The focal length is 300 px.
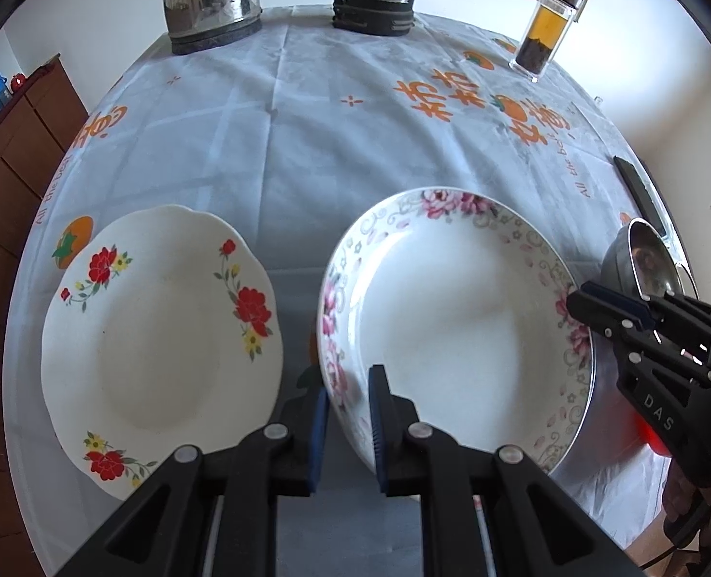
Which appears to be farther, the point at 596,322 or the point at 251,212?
the point at 251,212

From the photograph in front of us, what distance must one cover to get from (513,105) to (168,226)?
0.405 meters

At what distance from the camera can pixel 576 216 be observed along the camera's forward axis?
0.231m

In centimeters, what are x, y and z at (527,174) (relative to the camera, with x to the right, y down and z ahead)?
(16.9, -11.3, 23.9)

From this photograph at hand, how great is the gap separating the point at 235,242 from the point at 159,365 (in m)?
0.090

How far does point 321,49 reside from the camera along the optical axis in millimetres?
293

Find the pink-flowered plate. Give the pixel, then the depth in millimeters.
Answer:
(455,318), 159 millimeters

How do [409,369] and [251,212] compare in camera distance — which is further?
[251,212]

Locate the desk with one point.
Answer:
[310, 130]

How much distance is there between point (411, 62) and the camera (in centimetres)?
29.7

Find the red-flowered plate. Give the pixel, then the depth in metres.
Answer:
(165, 327), 0.155 metres

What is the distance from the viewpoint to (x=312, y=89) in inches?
9.86

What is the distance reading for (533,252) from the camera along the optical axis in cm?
16.6

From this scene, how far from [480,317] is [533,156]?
0.220 m

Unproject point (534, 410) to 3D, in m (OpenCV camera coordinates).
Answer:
(0.110, 0.073, 0.145)

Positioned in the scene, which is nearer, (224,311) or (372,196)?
(224,311)

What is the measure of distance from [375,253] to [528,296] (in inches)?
4.18

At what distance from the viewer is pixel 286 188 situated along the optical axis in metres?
0.200

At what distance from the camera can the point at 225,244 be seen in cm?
15.0

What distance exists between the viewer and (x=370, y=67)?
0.279 meters
